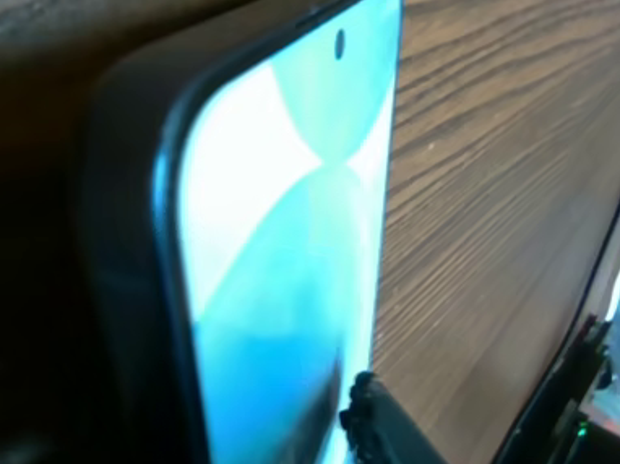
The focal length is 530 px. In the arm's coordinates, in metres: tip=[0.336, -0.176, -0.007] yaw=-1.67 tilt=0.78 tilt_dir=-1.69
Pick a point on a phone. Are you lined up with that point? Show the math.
Phone: at (232, 198)
Going straight down, the gripper lands at: (252, 411)
Offset right in the image ≈ -0.015 m
Offset up in the image ≈ 0.051 m
Image right, in the arm's axes = (cos(yaw), sin(yaw)) = (cos(-1.67), sin(-1.67)) = (-0.099, -0.995)
Image up, in the arm's axes = (-sin(yaw), cos(yaw)) = (0.995, -0.099)
Move = offset right × image right + offset up × image up = -0.015 × (-0.099, -0.995) + 0.051 × (0.995, -0.099) = (0.052, 0.010) m
Target = tip + move = (0.336, -0.176) + (0.052, 0.010) = (0.388, -0.166) m
Length of the move = √(0.052² + 0.010²) = 0.053 m
Lined up (within 0.02 m)? 0.053 ≥ 0.02, so no
